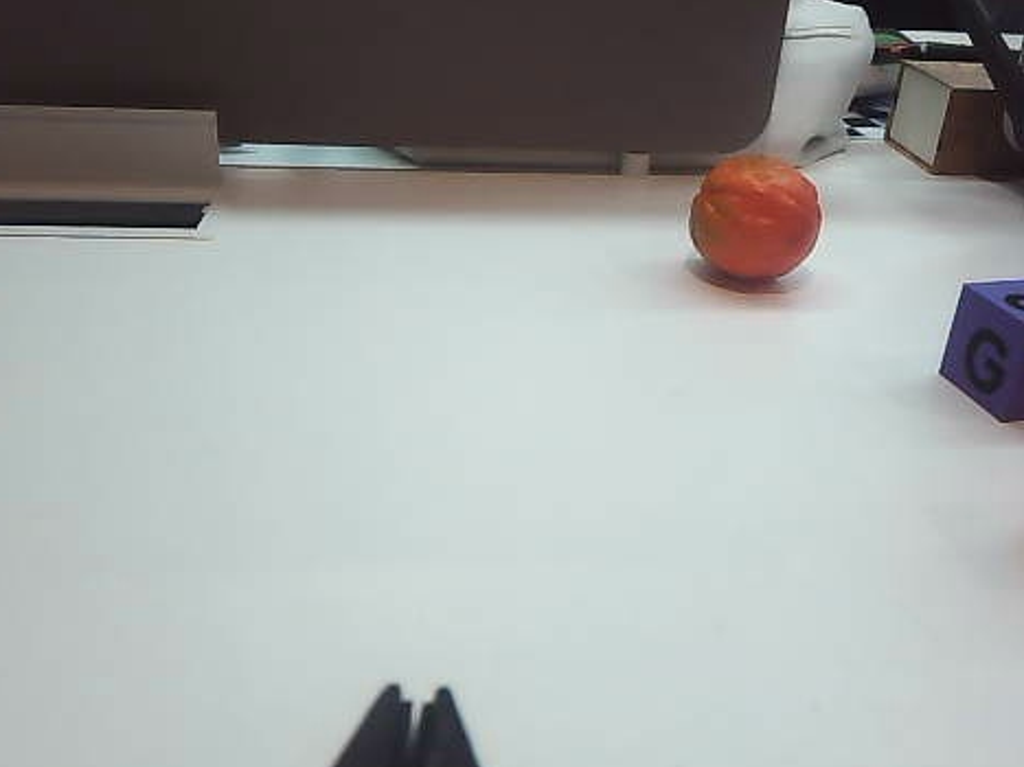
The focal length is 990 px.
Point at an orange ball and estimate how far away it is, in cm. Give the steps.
Location: (755, 211)
Edges: (691, 216), (821, 216)
Span in the image = 821 - 691 = 130 px
True span: about 7.5 cm
Distance from the camera = focal length * true span / span in the image = 990 * 7.5 / 130 = 57.1 cm
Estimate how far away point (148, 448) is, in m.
0.427
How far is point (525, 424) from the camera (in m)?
0.459
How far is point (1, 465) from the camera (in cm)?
41.2
